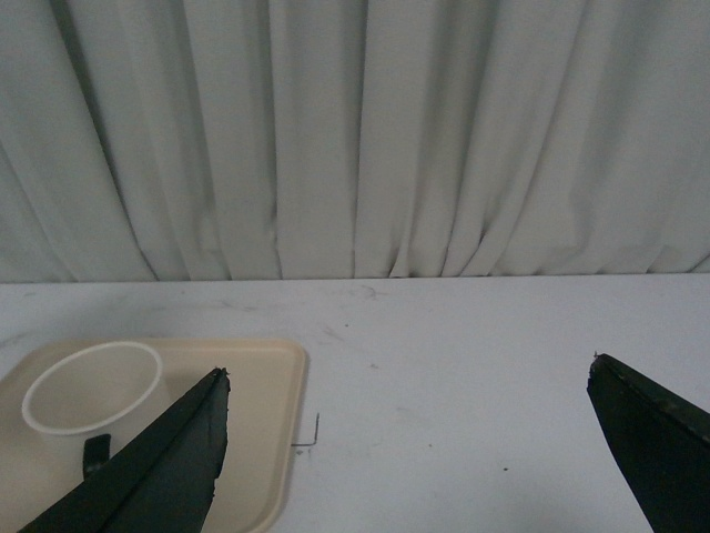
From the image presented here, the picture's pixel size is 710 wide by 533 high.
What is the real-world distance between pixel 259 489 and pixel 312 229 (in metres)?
0.32

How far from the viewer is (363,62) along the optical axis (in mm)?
465

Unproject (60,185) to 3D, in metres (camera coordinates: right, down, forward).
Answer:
(-0.356, -0.104, 0.528)

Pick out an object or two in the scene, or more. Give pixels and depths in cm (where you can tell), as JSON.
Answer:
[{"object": "plate", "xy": [267, 422], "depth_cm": 42.4}, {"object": "mug", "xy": [94, 386]}]

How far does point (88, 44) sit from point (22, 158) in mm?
157

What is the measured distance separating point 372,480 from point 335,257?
31.0 centimetres

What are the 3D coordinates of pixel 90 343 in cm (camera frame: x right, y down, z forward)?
(-30.9, 8.4, 51.2)

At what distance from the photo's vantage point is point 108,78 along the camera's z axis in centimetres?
46.8

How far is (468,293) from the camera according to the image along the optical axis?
0.61 m

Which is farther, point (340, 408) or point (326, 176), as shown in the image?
point (326, 176)

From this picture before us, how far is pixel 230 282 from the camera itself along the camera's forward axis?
635mm

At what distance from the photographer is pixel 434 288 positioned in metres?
0.62

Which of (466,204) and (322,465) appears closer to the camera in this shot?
(322,465)

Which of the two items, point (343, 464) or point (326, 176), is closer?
point (343, 464)

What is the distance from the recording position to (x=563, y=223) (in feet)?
1.90

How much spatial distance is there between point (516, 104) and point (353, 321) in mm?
312

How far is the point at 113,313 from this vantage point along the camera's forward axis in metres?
0.57

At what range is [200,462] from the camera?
8.4 cm
